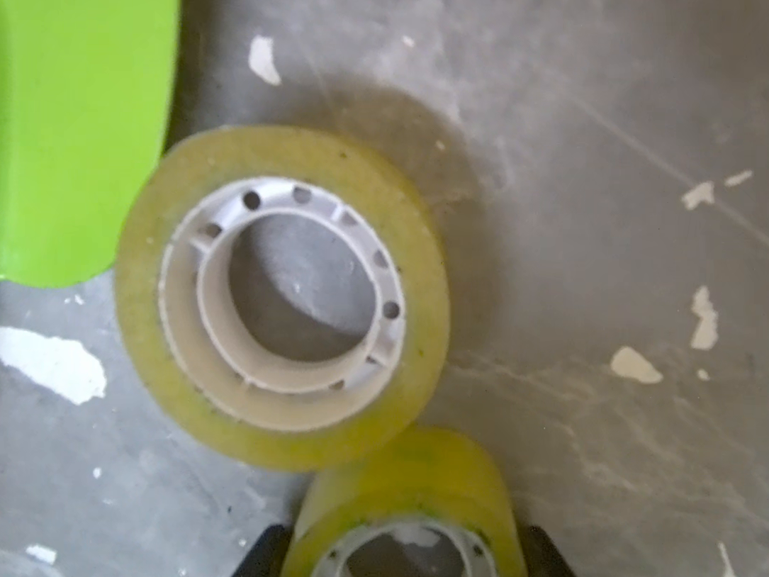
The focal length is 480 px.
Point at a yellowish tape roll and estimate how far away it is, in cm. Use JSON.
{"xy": [426, 493], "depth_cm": 7.5}
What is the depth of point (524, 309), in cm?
8.5
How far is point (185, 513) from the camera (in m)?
0.100
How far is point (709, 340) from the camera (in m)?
0.085
